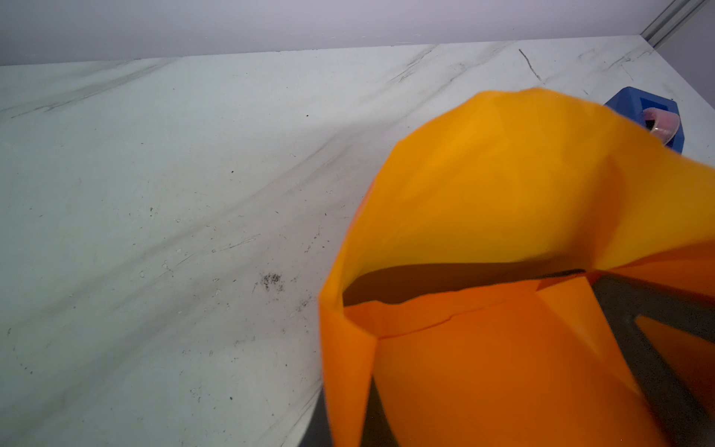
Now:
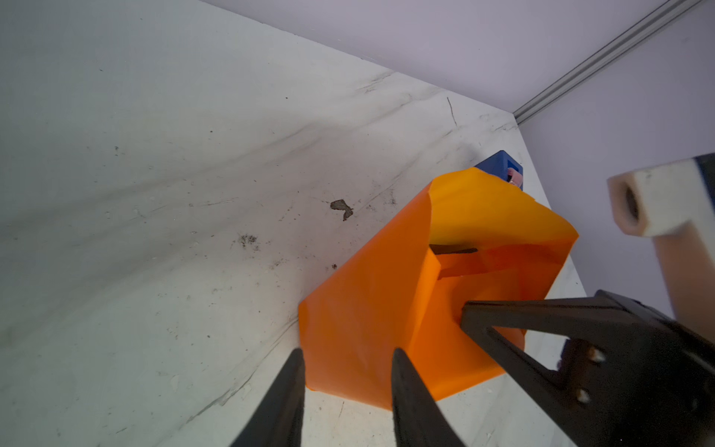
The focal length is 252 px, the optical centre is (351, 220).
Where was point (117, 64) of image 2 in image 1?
[154, 133]
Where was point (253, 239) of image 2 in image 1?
[276, 278]
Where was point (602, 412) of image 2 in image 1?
out of view
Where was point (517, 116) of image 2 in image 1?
[650, 37]
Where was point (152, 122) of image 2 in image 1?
[181, 177]
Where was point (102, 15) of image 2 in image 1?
[145, 97]
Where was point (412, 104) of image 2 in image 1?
[466, 74]
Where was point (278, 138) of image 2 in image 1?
[300, 160]
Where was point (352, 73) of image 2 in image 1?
[382, 65]
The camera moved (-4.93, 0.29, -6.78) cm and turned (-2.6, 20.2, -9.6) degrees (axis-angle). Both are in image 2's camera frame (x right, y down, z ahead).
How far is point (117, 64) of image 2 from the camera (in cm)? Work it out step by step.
In image 1: (154, 133)
Lens distortion: small, but non-square pixels can throw off triangulation
Estimated depth ≈ 25.7 cm
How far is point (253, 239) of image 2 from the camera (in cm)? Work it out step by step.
In image 1: (276, 278)
Lens distortion: small
Corrected for the turn = (276, 278) rotated by (2.6, -20.2, 9.6) degrees = (154, 252)
Shift in x = 154 − 253 = -99 px
Pixels from centre = 154 − 351 = -197 px
Depth = (focal length × move right − pixels from centre × move ahead) ÷ shift = (252 × (-4.93) − (-197) × (-6.78)) ÷ (-99) = (-1242.36 − 1335.66) ÷ (-99) = -2578.02 ÷ (-99) = 26.0 cm
